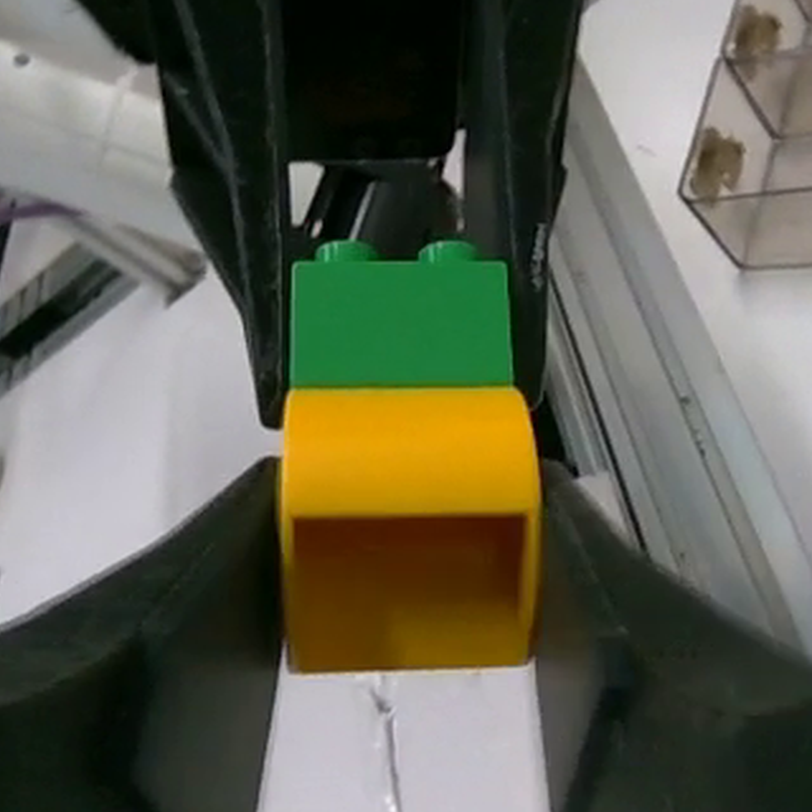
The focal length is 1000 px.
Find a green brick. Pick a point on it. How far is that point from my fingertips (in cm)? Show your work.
Where the fingertips would meet: pixel (409, 481), depth ≈ 14.9 cm
Green brick: pixel (379, 323), depth ≈ 13.8 cm
Ahead = object depth - fingertip depth = 13.8 - 14.9 = -1.1 cm
Right of the fingertips ≈ -0.4 cm
Down from the fingertips ≈ -2.3 cm
Total distance = √(ahead² + right² + down²) = √((-1.1)² + (-0.4)² + (-2.3)²) = 2.6 cm
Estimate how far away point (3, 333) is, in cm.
103.0
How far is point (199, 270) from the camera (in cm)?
82.7
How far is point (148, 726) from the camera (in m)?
0.07
